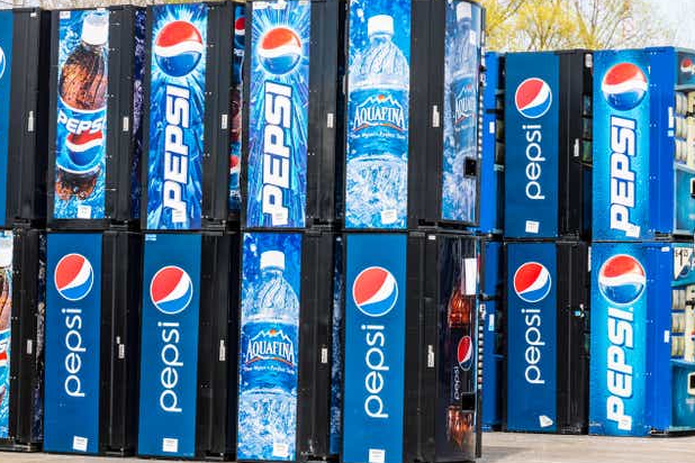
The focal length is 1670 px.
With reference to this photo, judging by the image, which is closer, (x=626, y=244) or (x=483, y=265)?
(x=483, y=265)

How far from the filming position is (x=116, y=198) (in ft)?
52.2

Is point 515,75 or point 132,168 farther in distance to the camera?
point 515,75

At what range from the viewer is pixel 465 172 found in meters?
15.2

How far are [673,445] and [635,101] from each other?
3950mm

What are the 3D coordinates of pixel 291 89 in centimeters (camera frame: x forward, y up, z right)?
(1540, 131, -51)

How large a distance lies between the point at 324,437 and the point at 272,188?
2335 millimetres

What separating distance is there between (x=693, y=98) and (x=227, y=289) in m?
6.66

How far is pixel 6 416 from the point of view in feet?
53.2

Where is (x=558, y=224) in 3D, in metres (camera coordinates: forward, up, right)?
(19.44, 0.09, 2.46)

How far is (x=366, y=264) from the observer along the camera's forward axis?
1500 centimetres

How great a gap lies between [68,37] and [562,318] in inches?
266

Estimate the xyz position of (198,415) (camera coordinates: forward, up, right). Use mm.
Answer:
(15545, -1713, -1388)

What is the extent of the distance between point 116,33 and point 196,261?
235 centimetres

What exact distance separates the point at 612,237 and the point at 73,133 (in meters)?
6.51

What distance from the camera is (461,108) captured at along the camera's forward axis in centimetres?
1517

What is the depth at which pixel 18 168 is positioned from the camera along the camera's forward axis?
16272 mm

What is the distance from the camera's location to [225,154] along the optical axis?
1562cm

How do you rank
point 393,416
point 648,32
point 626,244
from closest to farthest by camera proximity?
1. point 393,416
2. point 626,244
3. point 648,32

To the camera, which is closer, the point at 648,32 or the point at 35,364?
the point at 35,364

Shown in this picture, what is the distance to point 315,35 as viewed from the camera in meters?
15.3

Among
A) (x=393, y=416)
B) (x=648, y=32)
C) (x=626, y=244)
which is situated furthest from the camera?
(x=648, y=32)

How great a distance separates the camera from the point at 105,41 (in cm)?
1605
